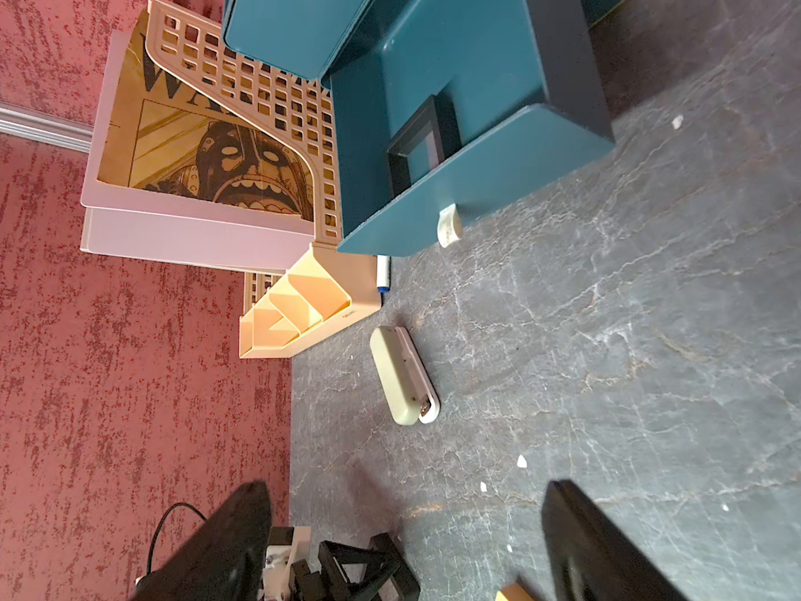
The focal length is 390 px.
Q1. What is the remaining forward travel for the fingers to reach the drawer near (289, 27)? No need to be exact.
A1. 26 cm

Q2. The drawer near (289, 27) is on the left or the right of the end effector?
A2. Left

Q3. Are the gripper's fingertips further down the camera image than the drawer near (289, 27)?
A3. Yes

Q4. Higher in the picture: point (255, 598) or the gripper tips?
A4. The gripper tips

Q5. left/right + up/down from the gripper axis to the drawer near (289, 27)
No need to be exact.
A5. 8 cm left, 12 cm up

